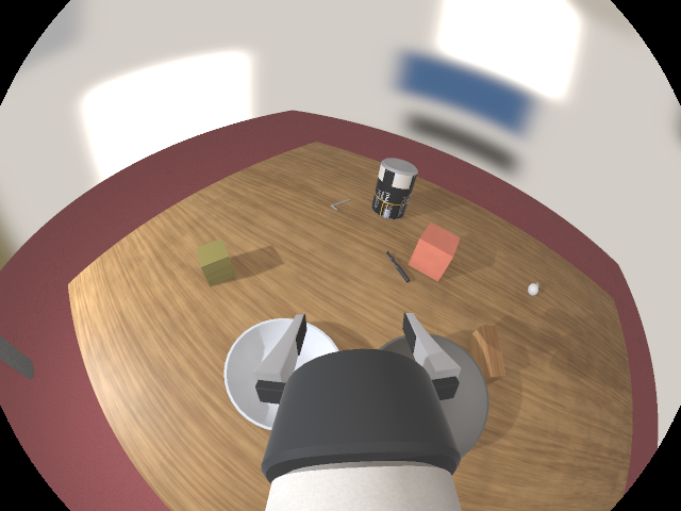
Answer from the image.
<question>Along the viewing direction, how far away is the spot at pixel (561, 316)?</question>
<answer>around 321 millimetres</answer>
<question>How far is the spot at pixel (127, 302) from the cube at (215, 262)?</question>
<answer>around 183 millimetres</answer>
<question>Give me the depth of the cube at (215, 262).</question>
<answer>around 282 millimetres</answer>
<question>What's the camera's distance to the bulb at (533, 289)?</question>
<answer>around 343 millimetres</answer>
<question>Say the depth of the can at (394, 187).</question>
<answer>around 410 millimetres</answer>
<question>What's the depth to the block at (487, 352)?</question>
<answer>around 230 millimetres</answer>
